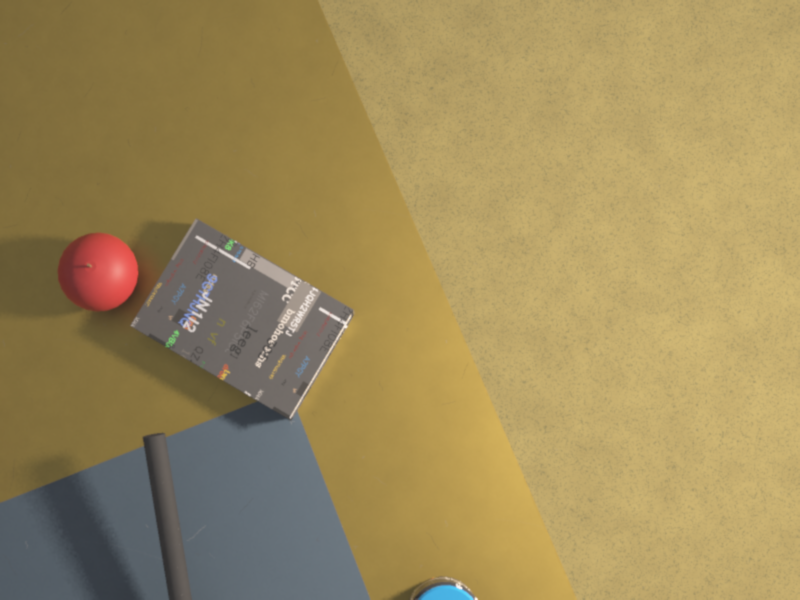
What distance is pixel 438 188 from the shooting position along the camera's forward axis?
2.375 metres

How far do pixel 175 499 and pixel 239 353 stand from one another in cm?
15.5

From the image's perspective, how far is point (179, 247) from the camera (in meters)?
1.510

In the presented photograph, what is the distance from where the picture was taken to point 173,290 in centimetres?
150.4

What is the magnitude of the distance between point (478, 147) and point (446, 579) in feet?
3.531

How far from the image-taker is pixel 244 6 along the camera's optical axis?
1579 mm

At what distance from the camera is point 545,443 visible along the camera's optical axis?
2.323 metres

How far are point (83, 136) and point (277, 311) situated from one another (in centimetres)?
27.9

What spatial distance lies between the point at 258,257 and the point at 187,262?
0.232 ft

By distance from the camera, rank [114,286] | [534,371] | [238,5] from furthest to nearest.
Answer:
[534,371] > [238,5] > [114,286]

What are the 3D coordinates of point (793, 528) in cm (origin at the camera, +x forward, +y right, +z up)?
(230.6, 59.9, -34.8)

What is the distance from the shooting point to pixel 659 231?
2.366 meters

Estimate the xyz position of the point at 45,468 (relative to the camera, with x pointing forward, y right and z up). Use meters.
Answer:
(1.516, -0.355, -0.169)

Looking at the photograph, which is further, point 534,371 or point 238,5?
point 534,371

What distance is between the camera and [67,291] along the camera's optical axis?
4.867ft

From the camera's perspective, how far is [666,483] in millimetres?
2315

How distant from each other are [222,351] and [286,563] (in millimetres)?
220

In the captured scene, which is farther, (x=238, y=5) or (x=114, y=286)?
(x=238, y=5)

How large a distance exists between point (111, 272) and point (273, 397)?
19.9 cm

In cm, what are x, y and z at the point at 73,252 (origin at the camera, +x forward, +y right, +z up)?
(147.8, -31.8, 4.6)

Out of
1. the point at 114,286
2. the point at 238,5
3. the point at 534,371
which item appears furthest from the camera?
the point at 534,371

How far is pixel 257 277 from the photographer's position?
1.506 meters

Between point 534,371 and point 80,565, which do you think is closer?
point 80,565
